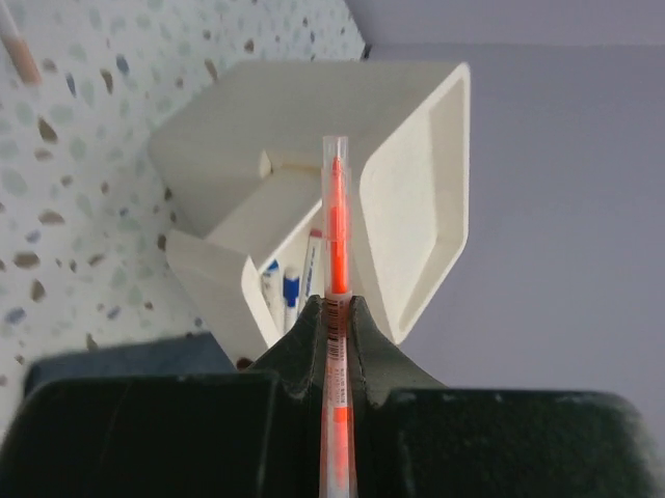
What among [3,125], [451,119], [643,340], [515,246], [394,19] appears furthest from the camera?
[394,19]

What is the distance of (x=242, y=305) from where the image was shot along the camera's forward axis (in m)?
0.28

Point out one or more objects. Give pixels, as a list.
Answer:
- orange-red pen (335, 213)

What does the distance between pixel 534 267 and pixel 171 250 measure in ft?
1.62

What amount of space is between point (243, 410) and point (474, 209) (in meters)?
0.65

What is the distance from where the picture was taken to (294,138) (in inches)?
13.99

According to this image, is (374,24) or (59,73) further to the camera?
(374,24)

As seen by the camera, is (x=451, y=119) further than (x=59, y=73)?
Yes

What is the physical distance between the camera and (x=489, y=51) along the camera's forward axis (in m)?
0.71

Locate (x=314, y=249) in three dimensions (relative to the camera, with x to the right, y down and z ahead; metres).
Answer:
(-0.028, -0.006, 0.432)

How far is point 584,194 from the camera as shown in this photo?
58.7cm

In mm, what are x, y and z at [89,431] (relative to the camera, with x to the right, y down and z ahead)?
(-19, 13, 31)

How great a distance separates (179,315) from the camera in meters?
0.51

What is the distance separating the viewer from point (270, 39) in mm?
545

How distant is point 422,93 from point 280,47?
298 mm

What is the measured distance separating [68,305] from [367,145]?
31.9cm

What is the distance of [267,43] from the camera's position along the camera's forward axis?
542mm

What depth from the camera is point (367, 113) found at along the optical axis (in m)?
0.36
